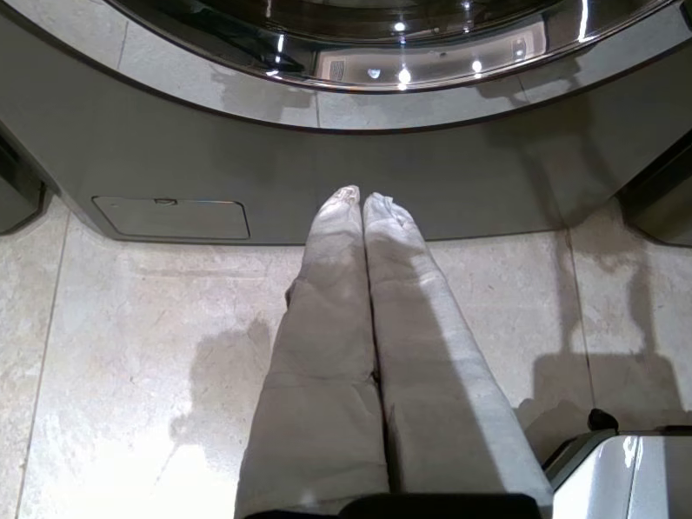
1. Tell me how far into the scene pixel (89,134) sits, measured from the camera. (in centimeters) Leave out the unit.
47.5
2. Tell me how far into the scene pixel (198,408) sits, measured from the camera. (in centimeters) Leave out the unit.
66.3
3. Tell me how far into the scene pixel (513,252) sits, measured from the camera. (in centimeters) Leave out the unit.
77.1
4. Tell me how far into the scene pixel (9,322) sits, measured from the camera. (in centimeters) Leave out the unit.
67.2
5. Tell me how far into the scene pixel (19,482) sits, measured from the camera. (in centimeters) Leave out the unit.
61.7
6. Tell me how far into the scene pixel (18,478) sits, measured from the camera. (in centimeters) Leave out the unit.
61.8
7. What depth would a depth sensor at the camera report for pixel (569,511)? (in centimeters) Leave out the unit.
43.4
